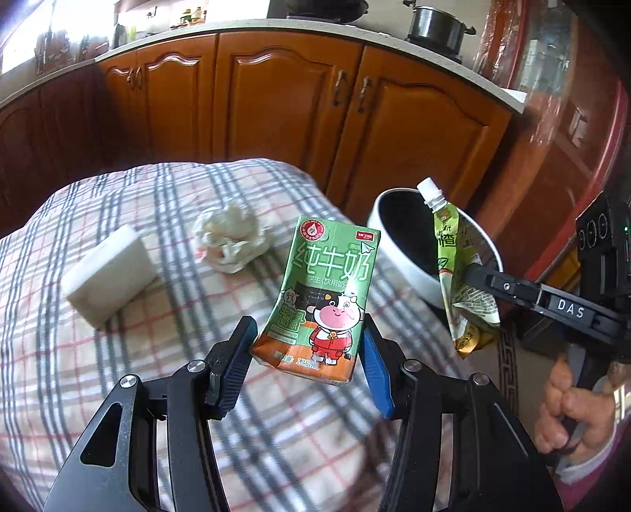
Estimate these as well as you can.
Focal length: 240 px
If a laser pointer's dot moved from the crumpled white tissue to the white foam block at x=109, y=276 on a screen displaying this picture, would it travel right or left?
left
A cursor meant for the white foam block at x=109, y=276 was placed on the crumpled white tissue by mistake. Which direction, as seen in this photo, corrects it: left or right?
left
